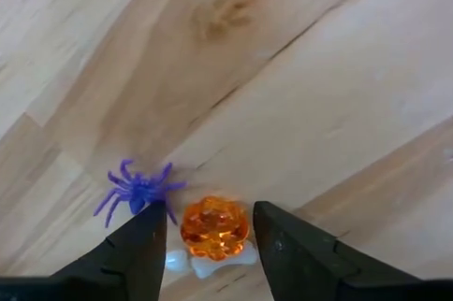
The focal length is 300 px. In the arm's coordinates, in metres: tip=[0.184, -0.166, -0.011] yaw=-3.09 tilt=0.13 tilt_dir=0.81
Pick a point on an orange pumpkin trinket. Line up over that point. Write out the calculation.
Orange pumpkin trinket: at (213, 227)
Where the gripper would land: (213, 214)
Error right in the picture ≈ 0.001 m
Error up in the picture ≈ -0.004 m
Picture right, in the arm's axes = (cos(yaw), sin(yaw)) = (cos(-3.09), sin(-3.09)) = (-0.999, -0.052)
Picture up, in the arm's axes = (-sin(yaw), cos(yaw)) = (0.052, -0.999)
Move = error right × picture right + error up × picture up = 0.001 × (-0.999, -0.052) + (-0.004) × (0.052, -0.999) = (-0.001, 0.004) m
Goal = tip + move = (0.184, -0.166) + (-0.001, 0.004) = (0.183, -0.162) m
Distance to move = √((-0.001)² + 0.004²) = 0.004 m
Already lined up (within 0.02 m)? 0.004 < 0.02, so yes
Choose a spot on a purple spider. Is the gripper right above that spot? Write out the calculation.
Purple spider: at (134, 191)
Where the gripper would land: (213, 214)
Error right in the picture ≈ -0.030 m
Error up in the picture ≈ 0.006 m
Picture right, in the arm's axes = (cos(yaw), sin(yaw)) = (cos(-3.09), sin(-3.09)) = (-0.999, -0.052)
Picture up, in the arm's axes = (-sin(yaw), cos(yaw)) = (0.052, -0.999)
Move = error right × picture right + error up × picture up = -0.030 × (-0.999, -0.052) + 0.006 × (0.052, -0.999) = (0.030, -0.004) m
Goal = tip + move = (0.184, -0.166) + (0.030, -0.004) = (0.214, -0.170) m
Distance to move = √(0.030² + (-0.004)²) = 0.030 m
Lined up (within 0.02 m)? 0.030 ≥ 0.02, so no
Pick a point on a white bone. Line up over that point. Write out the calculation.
White bone: at (205, 263)
Where the gripper would land: (213, 214)
Error right in the picture ≈ -0.002 m
Error up in the picture ≈ -0.023 m
Picture right, in the arm's axes = (cos(yaw), sin(yaw)) = (cos(-3.09), sin(-3.09)) = (-0.999, -0.052)
Picture up, in the arm's axes = (-sin(yaw), cos(yaw)) = (0.052, -0.999)
Move = error right × picture right + error up × picture up = -0.002 × (-0.999, -0.052) + (-0.023) × (0.052, -0.999) = (0.001, 0.023) m
Goal = tip + move = (0.184, -0.166) + (0.001, 0.023) = (0.185, -0.143) m
Distance to move = √(0.001² + 0.023²) = 0.023 m
Already lined up (within 0.02 m)? 0.023 ≥ 0.02, so no
